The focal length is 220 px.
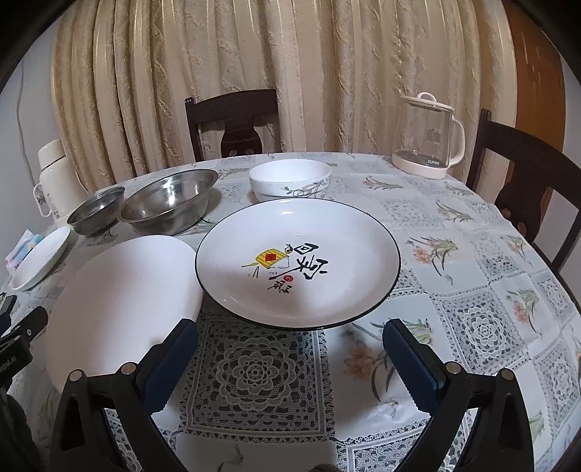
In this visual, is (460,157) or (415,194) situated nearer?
(415,194)

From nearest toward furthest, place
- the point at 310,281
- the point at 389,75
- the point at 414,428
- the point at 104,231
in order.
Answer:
the point at 414,428 → the point at 310,281 → the point at 104,231 → the point at 389,75

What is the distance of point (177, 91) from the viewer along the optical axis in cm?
59.6

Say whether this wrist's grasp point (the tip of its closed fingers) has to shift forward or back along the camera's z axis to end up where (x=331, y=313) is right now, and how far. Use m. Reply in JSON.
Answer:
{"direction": "forward", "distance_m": 0.038}

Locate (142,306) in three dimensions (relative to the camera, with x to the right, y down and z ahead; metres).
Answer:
(-0.146, 0.050, 0.178)

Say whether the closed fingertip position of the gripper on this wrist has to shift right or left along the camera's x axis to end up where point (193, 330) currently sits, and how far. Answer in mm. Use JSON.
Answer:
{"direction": "left", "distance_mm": 48}

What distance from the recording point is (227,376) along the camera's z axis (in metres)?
0.134

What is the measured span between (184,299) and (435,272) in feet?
0.817

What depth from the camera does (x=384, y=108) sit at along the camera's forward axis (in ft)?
2.159

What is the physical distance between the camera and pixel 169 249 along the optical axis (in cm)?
21.7

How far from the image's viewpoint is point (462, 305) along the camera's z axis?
0.162 m

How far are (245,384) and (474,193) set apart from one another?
0.553 meters

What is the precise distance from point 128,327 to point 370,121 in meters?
0.930

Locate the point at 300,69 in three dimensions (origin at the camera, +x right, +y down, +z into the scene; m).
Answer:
(0.026, -0.563, 0.506)

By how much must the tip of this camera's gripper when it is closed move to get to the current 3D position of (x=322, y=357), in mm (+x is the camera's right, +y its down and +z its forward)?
(20, 35, 15)

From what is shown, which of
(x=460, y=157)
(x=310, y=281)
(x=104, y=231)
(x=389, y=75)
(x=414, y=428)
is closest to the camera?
(x=414, y=428)

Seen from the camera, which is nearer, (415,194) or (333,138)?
(415,194)

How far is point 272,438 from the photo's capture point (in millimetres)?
101

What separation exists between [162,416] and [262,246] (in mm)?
186

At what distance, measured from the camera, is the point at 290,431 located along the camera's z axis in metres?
0.104

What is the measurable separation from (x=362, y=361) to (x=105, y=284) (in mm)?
272

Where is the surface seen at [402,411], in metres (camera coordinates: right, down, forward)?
(0.071, 0.100, 0.105)

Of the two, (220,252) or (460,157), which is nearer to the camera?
(220,252)

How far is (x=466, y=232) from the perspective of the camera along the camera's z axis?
0.253 m

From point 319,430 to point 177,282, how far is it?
18.0 cm

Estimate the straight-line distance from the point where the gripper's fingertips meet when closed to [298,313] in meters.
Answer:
0.040

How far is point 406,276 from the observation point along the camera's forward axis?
19.8 centimetres
